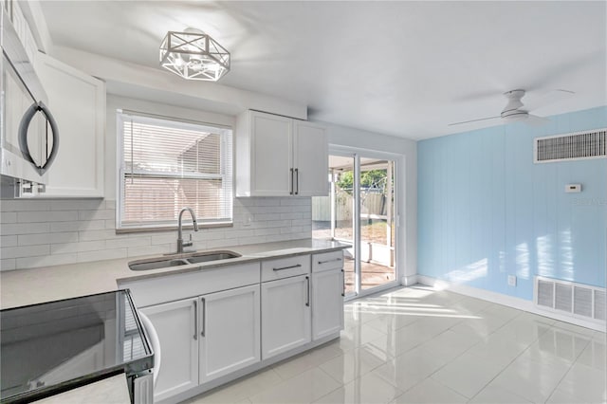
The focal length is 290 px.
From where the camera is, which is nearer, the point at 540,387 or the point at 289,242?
the point at 540,387

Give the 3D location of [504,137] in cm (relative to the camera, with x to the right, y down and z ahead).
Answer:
(261, -84, 379)

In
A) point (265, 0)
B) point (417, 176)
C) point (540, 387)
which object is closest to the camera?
point (265, 0)

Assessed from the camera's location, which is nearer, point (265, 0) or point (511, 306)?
point (265, 0)

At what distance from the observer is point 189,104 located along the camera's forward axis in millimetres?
2582

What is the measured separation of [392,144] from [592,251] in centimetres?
261

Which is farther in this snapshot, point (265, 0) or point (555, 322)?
point (555, 322)

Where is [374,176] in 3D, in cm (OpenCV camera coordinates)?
(108, -38, 445)

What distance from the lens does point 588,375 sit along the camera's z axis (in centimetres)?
234

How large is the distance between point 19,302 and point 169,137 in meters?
1.68

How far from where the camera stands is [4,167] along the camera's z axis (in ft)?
2.48

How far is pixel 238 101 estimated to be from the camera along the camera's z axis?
8.69ft

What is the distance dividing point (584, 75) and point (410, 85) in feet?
4.34

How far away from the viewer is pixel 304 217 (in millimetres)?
3449

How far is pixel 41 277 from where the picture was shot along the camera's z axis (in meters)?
1.73

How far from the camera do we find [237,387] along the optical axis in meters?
2.19

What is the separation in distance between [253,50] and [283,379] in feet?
7.96

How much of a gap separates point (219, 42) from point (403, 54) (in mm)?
1234

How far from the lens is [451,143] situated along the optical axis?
14.3ft

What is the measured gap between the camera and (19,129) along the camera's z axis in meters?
0.92

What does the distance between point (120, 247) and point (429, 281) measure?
4261 millimetres

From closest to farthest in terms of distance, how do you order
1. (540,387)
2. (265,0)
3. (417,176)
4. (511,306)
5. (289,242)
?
(265,0)
(540,387)
(289,242)
(511,306)
(417,176)

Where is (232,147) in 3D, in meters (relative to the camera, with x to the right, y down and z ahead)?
(-0.71, -0.55, 2.93)
